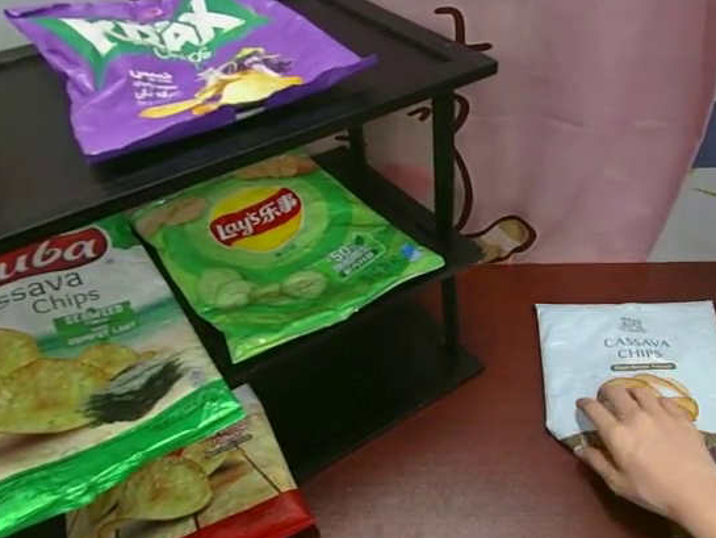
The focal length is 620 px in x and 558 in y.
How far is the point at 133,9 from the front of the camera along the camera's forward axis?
0.437 m

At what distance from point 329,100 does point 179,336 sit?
21.8 centimetres

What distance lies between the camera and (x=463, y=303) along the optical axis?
0.723 metres

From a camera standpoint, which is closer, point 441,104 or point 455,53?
point 455,53

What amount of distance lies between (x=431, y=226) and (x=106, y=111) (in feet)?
0.914

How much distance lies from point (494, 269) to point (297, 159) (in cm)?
31.5

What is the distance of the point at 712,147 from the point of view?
58.2 centimetres

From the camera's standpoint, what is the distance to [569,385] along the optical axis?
587mm

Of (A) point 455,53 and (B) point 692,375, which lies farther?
(B) point 692,375

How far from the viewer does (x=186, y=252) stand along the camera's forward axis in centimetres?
50.8

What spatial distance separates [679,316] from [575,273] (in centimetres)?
14.8

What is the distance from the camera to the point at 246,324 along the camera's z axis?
0.442 meters

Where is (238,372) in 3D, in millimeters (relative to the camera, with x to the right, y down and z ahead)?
(-80, 79, 441)

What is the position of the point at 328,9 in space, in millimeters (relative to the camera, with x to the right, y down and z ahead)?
(-21, -218, 469)

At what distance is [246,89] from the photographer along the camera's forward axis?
0.349 meters

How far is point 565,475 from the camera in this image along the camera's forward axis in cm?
53.7

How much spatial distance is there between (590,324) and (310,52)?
437 millimetres

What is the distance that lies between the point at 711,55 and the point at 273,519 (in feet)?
1.870

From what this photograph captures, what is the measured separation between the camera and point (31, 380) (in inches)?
17.12

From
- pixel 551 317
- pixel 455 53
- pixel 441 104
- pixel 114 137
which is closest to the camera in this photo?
pixel 114 137

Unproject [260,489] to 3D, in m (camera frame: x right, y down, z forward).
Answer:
(-0.079, 0.202, 0.534)

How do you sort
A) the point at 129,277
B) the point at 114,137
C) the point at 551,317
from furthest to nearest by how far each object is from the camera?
the point at 551,317 > the point at 129,277 > the point at 114,137
